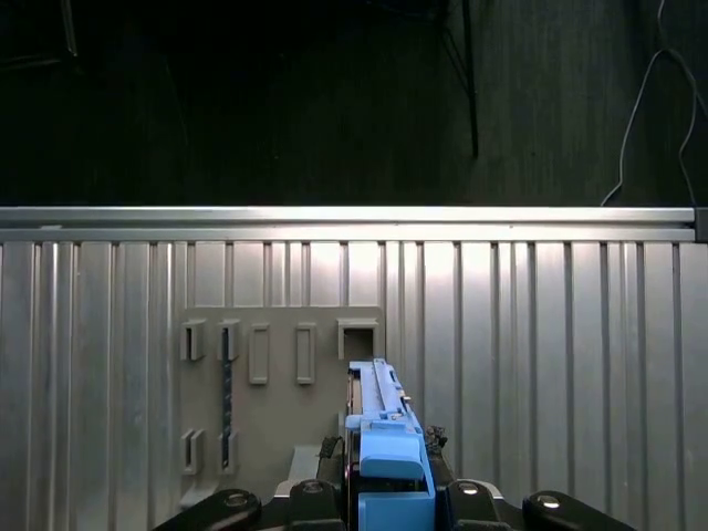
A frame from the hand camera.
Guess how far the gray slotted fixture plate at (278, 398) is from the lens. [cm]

43.5 centimetres

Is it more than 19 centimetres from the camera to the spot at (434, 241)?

yes

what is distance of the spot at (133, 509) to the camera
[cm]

44.2 centimetres

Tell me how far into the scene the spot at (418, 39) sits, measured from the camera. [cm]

123.4 centimetres

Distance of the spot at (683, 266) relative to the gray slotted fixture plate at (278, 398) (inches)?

17.6 inches

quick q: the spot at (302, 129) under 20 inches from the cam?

no

